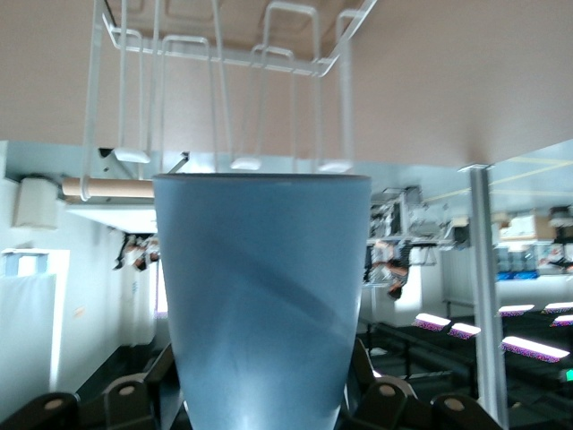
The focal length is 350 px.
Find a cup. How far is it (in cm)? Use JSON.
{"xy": [259, 296], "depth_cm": 10.6}
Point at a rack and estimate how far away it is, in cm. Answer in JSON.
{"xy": [227, 55], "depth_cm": 37.0}
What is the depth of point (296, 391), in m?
0.115
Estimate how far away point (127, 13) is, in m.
0.309
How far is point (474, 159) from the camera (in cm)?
82.5
